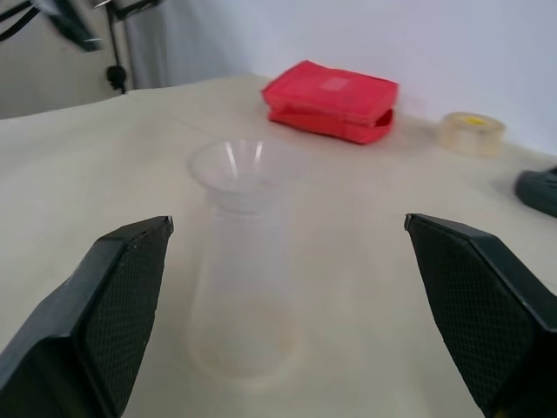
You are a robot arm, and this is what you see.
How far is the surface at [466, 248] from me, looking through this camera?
~7.2 cm
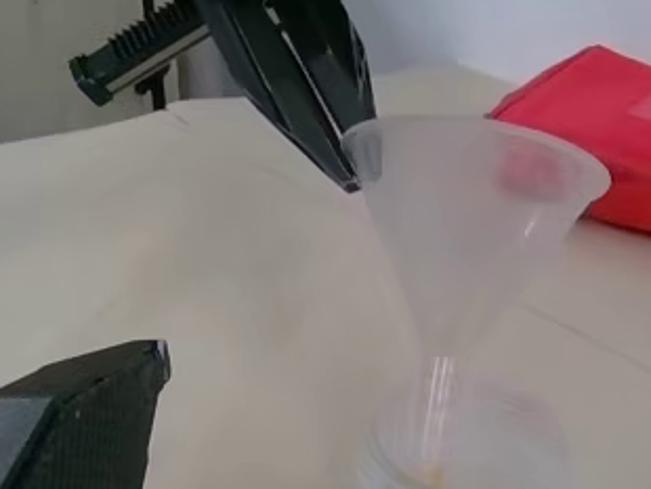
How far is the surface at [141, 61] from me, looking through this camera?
~27.4 cm
